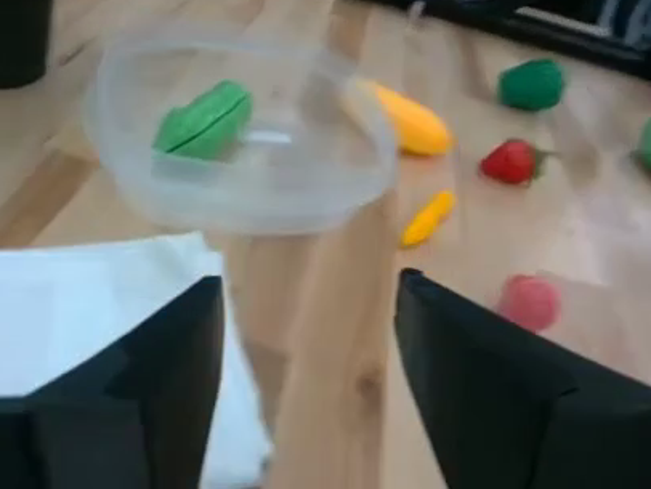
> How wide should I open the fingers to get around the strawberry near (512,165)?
About 35 mm.
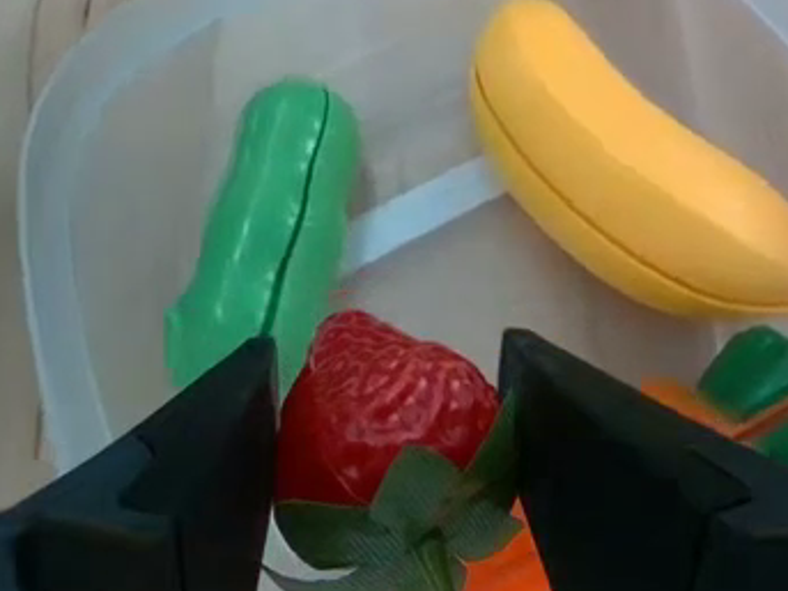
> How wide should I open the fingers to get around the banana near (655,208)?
About 34 mm.
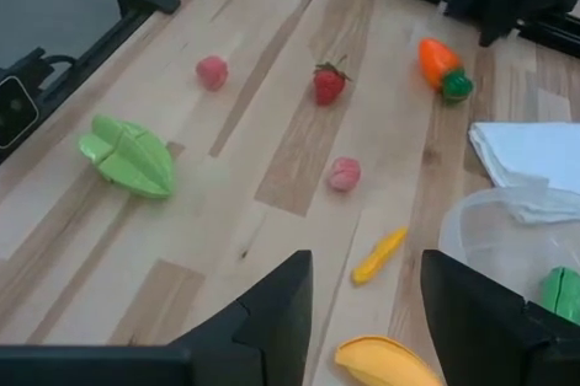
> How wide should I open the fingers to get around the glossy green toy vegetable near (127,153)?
About 45 mm.
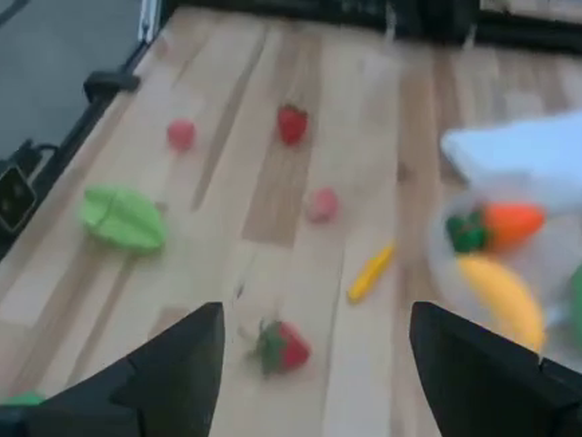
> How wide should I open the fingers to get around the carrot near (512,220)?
About 34 mm.
